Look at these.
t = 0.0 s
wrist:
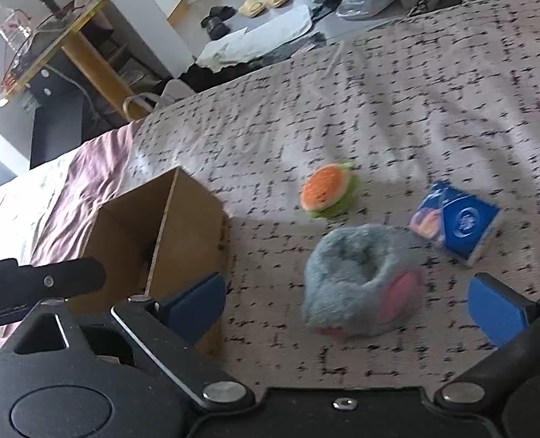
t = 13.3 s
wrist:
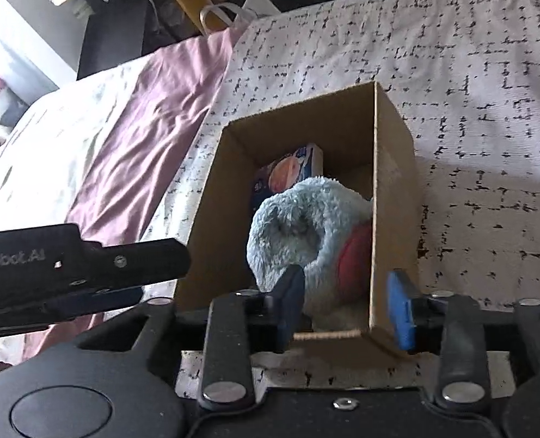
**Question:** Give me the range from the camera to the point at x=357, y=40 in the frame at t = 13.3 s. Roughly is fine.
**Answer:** It's 47 centimeters away.

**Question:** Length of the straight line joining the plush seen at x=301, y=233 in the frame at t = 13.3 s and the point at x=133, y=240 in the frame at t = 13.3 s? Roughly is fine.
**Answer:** ~32 centimeters

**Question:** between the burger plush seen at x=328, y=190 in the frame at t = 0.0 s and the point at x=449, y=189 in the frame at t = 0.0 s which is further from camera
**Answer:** The burger plush seen at x=328, y=190 in the frame at t = 0.0 s is further.

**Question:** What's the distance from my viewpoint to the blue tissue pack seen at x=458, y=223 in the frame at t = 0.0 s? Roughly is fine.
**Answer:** About 29 centimeters.

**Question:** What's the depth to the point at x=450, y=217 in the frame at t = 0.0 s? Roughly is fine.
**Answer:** Depth: 30 centimeters.

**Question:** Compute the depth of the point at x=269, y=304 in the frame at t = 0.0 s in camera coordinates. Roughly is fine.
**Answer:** Its depth is about 37 centimeters.

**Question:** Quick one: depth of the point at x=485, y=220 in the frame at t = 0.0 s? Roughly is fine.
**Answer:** 28 centimeters or so.

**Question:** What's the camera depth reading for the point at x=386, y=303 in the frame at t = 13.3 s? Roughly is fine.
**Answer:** 21 centimeters from the camera.

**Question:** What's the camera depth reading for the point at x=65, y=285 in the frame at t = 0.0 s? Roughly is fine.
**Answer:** I'd estimate 18 centimeters.

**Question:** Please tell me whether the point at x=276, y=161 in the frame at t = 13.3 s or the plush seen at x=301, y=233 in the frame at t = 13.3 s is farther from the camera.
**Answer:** That's the point at x=276, y=161 in the frame at t = 13.3 s.

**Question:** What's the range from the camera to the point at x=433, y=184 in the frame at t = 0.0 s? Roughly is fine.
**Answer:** Looks like 33 centimeters.

